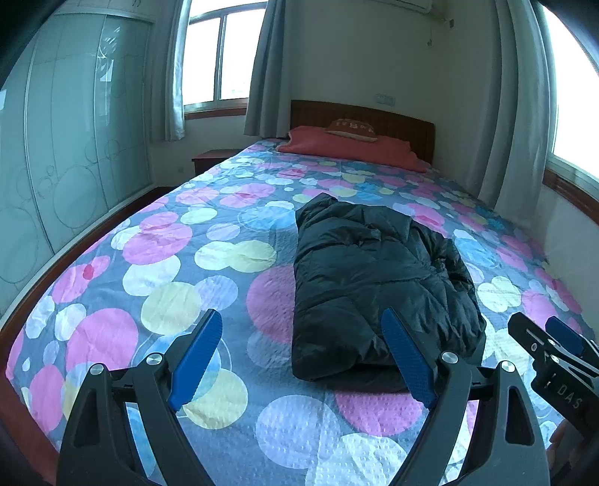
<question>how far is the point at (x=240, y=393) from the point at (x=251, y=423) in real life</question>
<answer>That's roughly 3.9 cm.</answer>
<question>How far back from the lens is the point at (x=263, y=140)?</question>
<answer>159.4 cm.</answer>
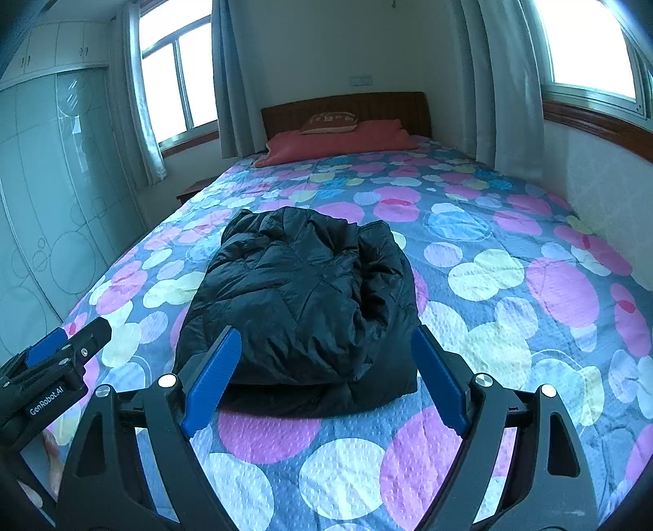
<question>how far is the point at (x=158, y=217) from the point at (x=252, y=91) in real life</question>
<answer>That's roughly 159.0 cm.</answer>
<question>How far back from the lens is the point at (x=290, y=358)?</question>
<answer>21.1 cm.</answer>
